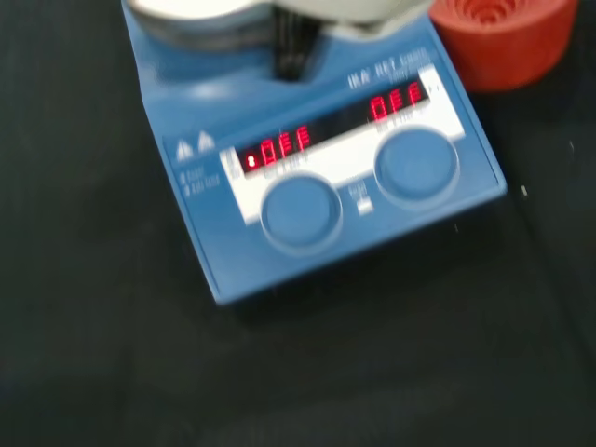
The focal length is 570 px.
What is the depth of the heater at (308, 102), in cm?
29.4
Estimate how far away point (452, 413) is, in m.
0.271
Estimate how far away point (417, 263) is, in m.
0.302
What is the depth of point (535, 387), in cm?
26.8
